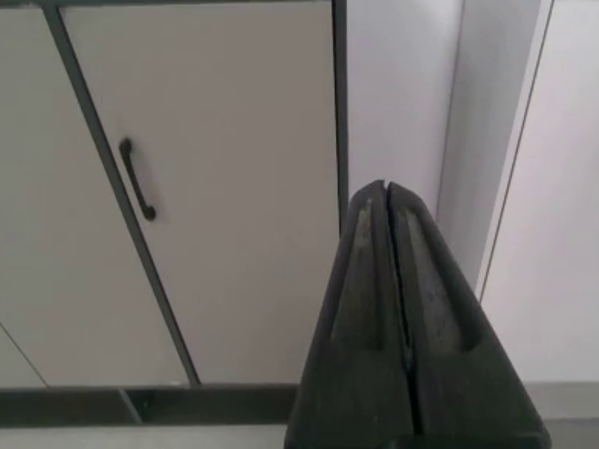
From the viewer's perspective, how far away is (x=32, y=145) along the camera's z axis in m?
0.502

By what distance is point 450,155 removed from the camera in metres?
0.701

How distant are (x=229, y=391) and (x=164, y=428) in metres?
0.123

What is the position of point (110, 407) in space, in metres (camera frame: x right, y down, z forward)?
(-0.298, 0.290, 0.820)

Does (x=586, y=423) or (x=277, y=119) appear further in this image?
(x=586, y=423)

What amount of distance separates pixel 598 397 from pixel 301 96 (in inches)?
29.03

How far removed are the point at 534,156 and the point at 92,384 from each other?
67.6 cm

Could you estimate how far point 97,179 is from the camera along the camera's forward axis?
519mm

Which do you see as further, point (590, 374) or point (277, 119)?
point (590, 374)

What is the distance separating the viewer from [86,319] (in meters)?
0.662

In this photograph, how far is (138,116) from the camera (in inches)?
18.59

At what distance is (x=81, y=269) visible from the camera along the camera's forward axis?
1.975 ft

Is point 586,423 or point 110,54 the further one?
point 586,423

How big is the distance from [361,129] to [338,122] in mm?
291

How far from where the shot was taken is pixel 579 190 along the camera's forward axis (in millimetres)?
494

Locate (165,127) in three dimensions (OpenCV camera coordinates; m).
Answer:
(-0.124, -0.091, 0.476)

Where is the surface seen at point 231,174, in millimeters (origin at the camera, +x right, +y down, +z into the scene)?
(-66, -50, 503)

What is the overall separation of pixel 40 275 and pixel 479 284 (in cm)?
52.3

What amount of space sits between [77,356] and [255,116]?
46.6cm

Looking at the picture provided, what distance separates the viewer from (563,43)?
400mm

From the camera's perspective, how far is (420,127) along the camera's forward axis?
28.55 inches
